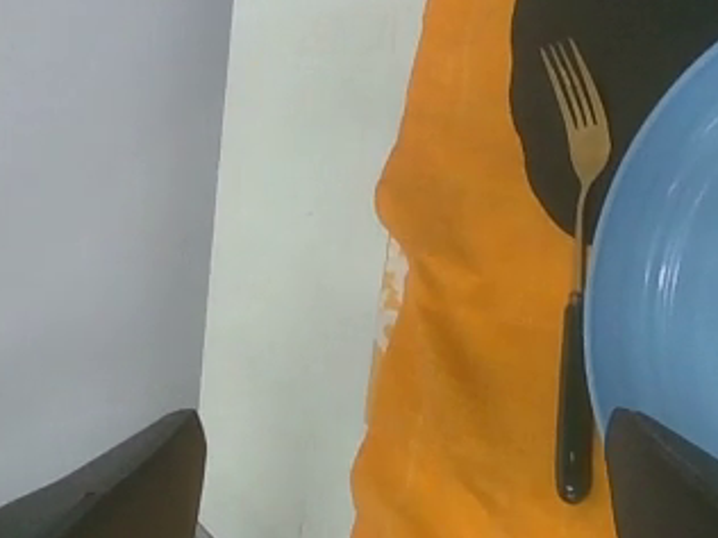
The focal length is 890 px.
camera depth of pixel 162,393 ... 33in
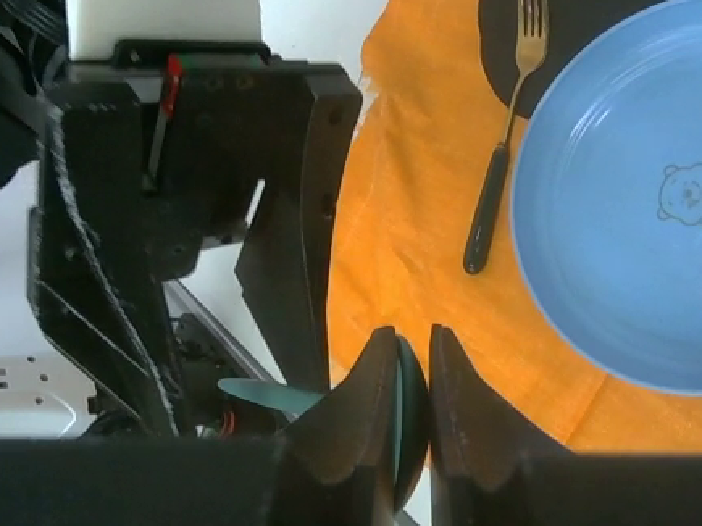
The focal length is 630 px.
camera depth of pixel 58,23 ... 8in
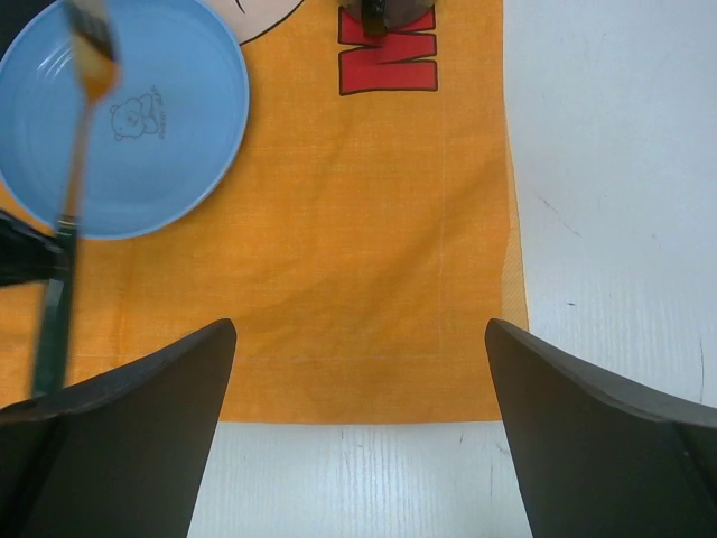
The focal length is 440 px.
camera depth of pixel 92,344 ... 13in
